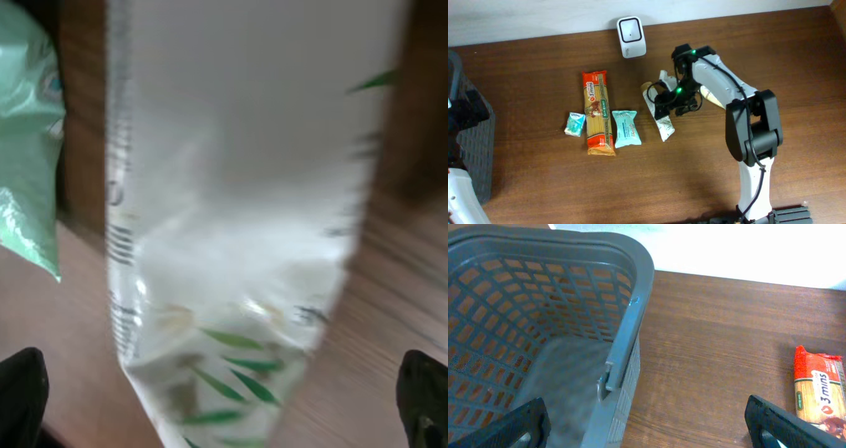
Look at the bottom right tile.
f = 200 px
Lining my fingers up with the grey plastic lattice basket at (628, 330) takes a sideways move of 0.016 m left.
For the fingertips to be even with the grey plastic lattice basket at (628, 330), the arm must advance 0.085 m.
